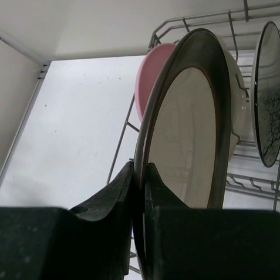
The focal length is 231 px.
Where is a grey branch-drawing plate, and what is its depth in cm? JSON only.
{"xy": [267, 99], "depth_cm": 38.9}
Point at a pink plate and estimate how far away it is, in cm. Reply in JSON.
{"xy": [149, 74], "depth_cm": 38.8}
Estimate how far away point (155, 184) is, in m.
0.102
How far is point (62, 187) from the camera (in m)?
0.663
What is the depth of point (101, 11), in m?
0.546
